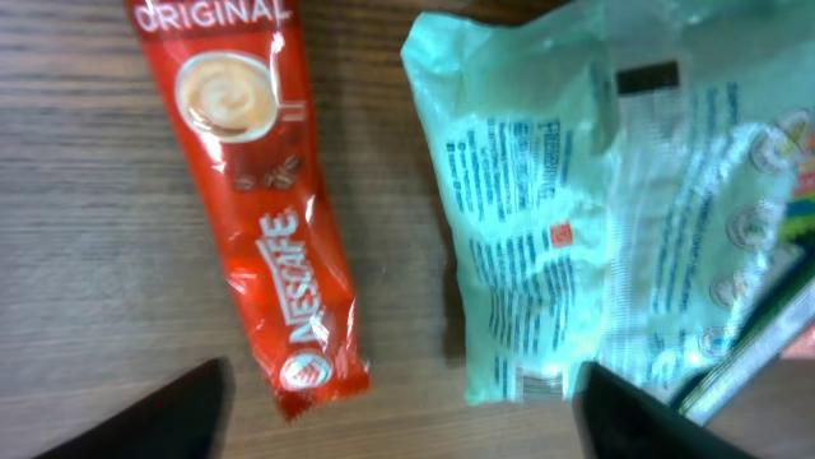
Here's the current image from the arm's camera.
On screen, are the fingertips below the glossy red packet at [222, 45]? Yes
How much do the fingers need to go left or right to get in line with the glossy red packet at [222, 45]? 1.2 inches to the left
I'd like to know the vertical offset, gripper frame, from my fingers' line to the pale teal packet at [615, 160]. 1.9 inches up
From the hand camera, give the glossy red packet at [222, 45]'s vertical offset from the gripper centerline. 2.8 inches up
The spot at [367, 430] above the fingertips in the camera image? No
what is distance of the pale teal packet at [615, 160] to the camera Around 3.3 inches
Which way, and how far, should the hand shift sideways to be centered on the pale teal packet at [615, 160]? 1.7 inches to the right
